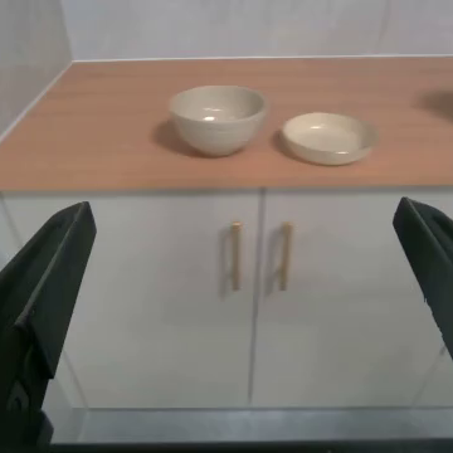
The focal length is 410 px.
Which way does the bowl at [224, 127] have to go in the picture to reach the handle at [286, 225]? Up or down?
down
Assess: is the bowl at [224, 127] narrow enough for a finger spread of 90 mm? (Y/N)
N
